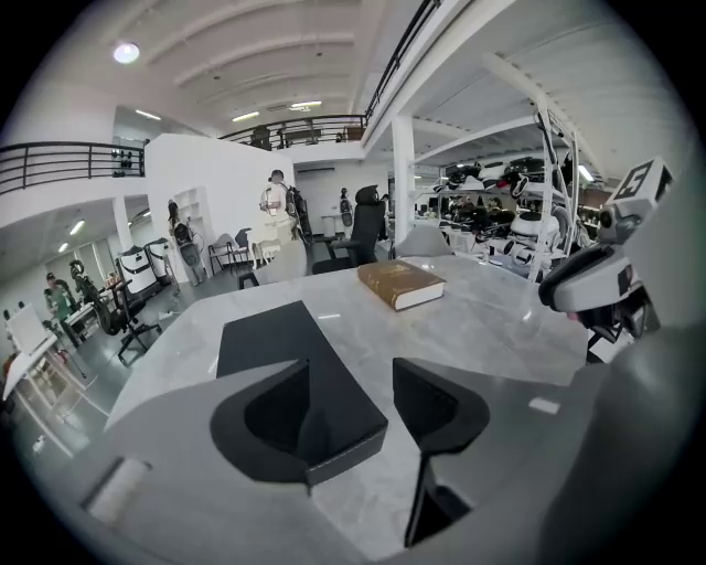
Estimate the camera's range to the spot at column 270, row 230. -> It's about 2962mm away.
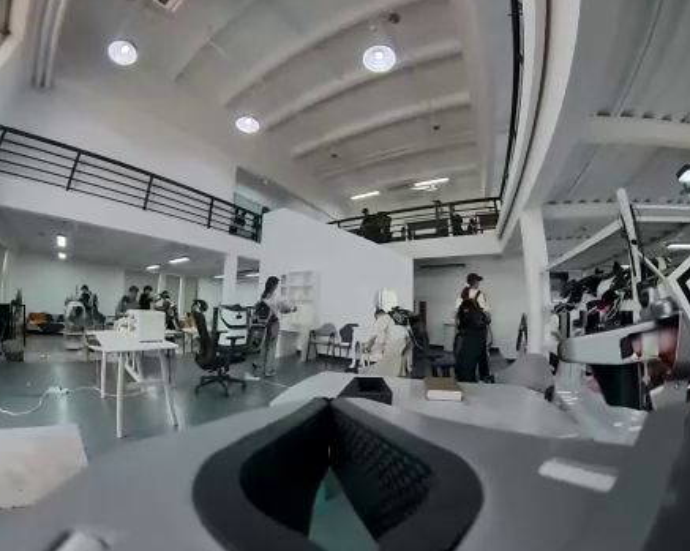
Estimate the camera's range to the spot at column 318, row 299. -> It's about 5234mm away.
